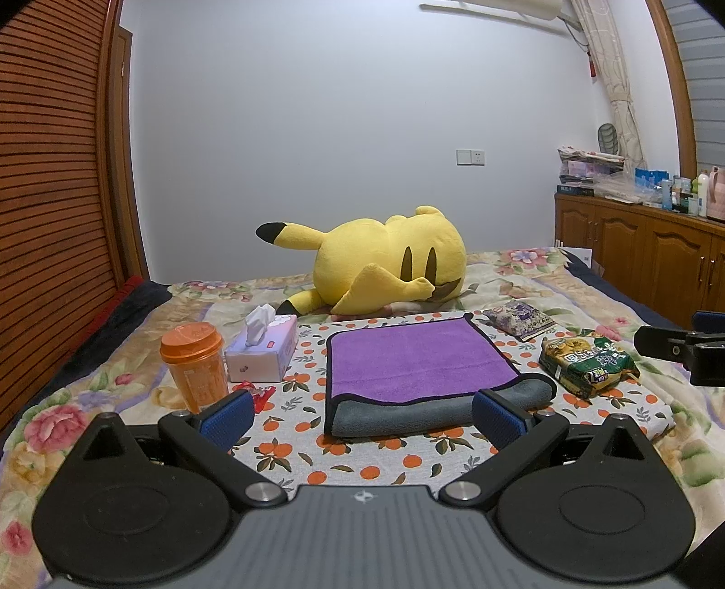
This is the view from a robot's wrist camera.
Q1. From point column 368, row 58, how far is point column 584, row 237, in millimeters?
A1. approx 1581 mm

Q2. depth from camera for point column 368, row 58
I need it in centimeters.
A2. The camera is 156.2 cm from point column 368, row 58.

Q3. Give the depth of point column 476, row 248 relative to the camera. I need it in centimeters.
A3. The camera is 193.3 cm from point column 476, row 248.

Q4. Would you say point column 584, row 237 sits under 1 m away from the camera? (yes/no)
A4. No

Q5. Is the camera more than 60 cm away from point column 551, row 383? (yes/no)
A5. No

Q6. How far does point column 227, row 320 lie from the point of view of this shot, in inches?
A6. Depth: 32.2 in.

